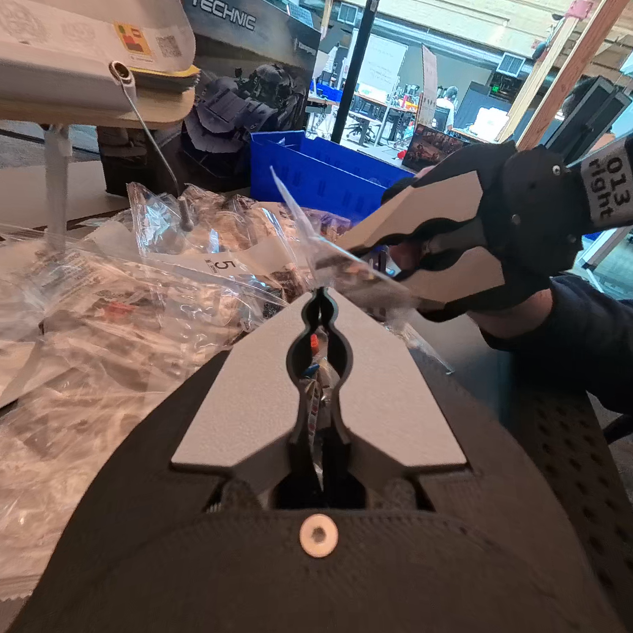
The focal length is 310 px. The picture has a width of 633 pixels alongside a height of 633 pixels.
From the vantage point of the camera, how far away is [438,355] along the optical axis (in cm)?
34.7

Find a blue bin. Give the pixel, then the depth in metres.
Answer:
(311, 172), 0.498 metres

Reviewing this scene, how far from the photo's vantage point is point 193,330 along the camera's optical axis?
244 mm

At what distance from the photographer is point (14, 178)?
15.90 inches

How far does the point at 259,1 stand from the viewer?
0.434 meters

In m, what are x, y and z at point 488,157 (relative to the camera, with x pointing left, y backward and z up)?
(-0.097, -0.171, 0.089)

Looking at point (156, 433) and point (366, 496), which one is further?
point (366, 496)

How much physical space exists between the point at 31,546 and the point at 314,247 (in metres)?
0.198

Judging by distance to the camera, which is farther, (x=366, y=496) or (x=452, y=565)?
(x=366, y=496)

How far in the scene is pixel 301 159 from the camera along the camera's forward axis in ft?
1.614

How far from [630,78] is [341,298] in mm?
7012

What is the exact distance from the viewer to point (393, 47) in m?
4.628

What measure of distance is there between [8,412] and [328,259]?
0.707ft

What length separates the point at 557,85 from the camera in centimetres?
287.8

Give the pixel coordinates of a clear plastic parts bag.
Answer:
(351,274)

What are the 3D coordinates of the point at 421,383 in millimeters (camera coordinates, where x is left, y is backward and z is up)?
(-29, -82, -18)

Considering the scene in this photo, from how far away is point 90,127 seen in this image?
95.89 inches

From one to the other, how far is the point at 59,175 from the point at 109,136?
23.2cm

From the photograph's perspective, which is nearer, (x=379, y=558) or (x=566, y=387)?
(x=379, y=558)
